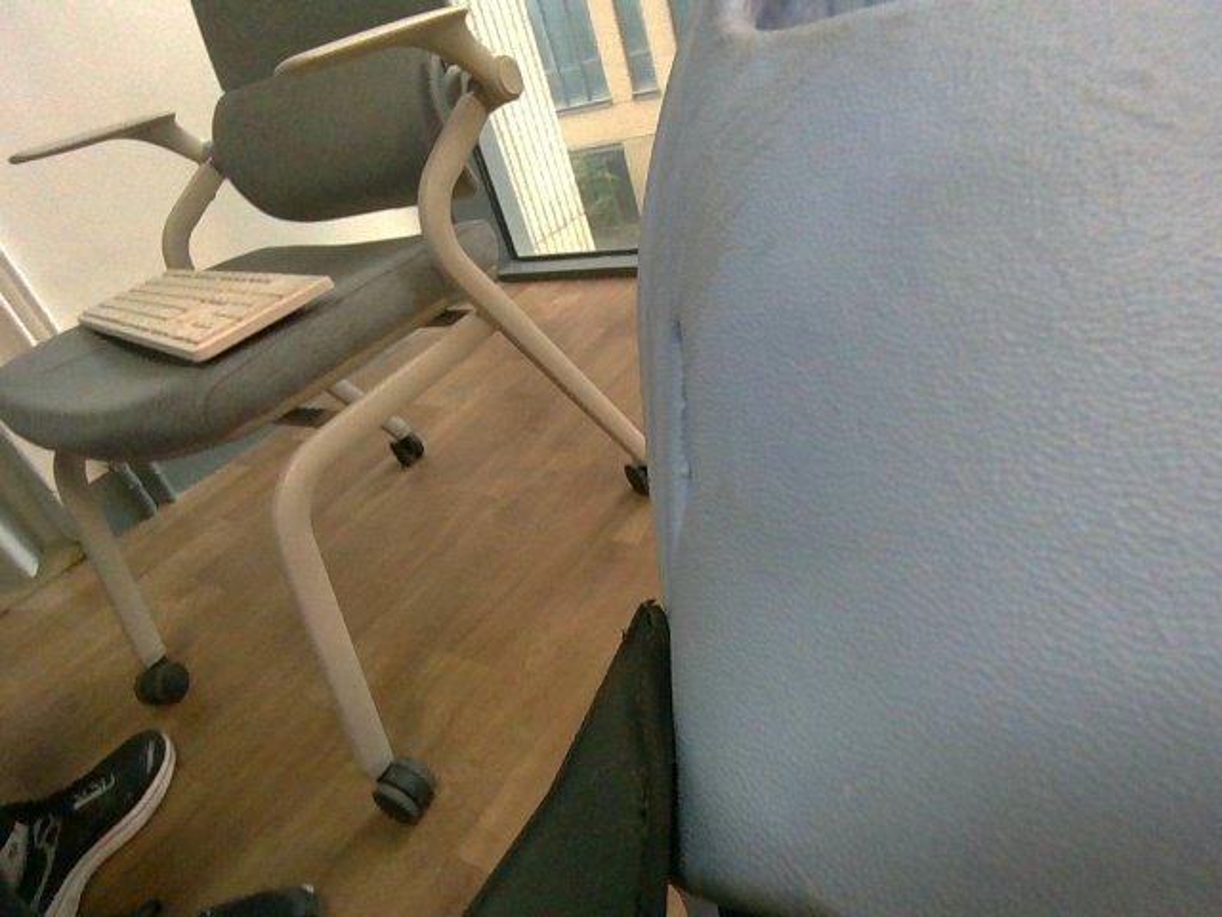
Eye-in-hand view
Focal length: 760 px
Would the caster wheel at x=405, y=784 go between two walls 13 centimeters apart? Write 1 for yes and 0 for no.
1

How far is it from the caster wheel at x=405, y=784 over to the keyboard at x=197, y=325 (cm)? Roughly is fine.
~45 centimeters.

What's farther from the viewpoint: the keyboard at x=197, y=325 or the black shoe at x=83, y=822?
The black shoe.

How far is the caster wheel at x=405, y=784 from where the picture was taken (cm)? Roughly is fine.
~70 centimeters.

